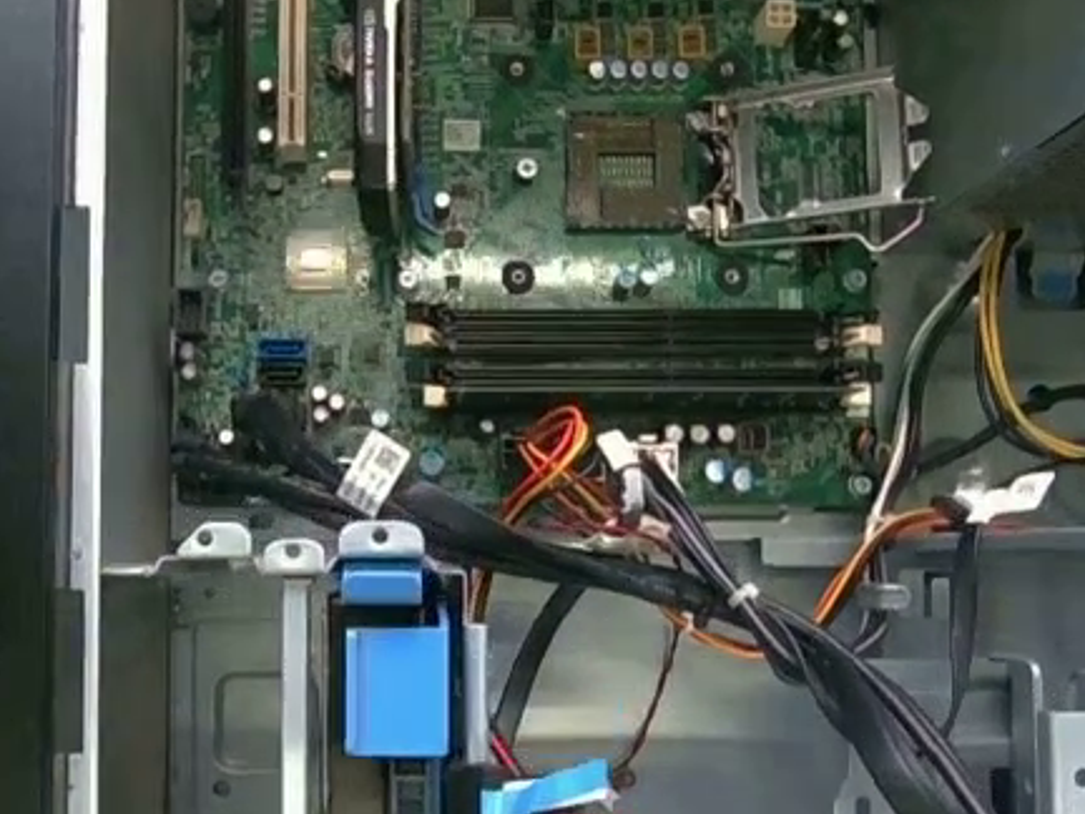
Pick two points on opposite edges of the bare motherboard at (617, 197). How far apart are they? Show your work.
Actual size ~ 23.7 cm
Opposite edges: (181, 189), (879, 203)
Apparent size = sqrt((879 - 181)**2 + (203 - 189)**2) = 698 px
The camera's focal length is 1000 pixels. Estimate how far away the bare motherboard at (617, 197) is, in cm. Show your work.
Depth = focal length * actual size / apparent size = 1000 * 23.7 / 698 = 34.0 cm
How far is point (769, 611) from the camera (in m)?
0.288
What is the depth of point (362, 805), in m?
0.208
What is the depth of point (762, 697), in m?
0.360
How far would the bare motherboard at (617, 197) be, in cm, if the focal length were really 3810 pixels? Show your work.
Depth = focal length * actual size / apparent size = 3810 * 23.7 / 698 = 129.4 cm
